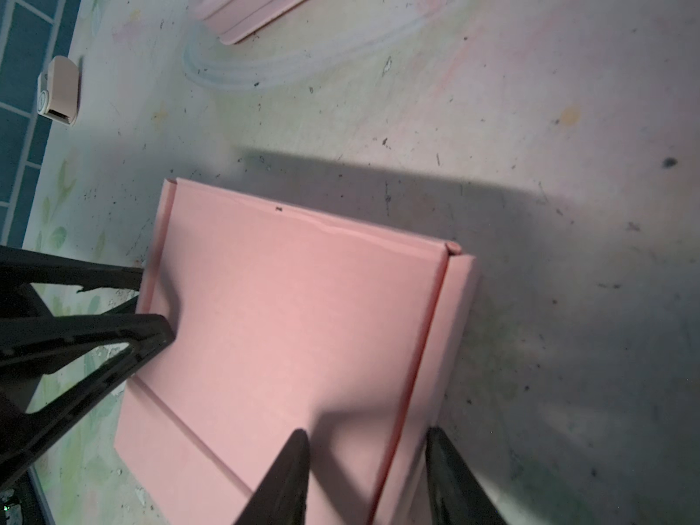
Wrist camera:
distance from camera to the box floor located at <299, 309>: 11 centimeters
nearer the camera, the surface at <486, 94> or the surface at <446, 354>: the surface at <446, 354>
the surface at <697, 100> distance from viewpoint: 9 centimeters
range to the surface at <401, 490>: 8 centimeters
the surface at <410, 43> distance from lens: 14 centimeters
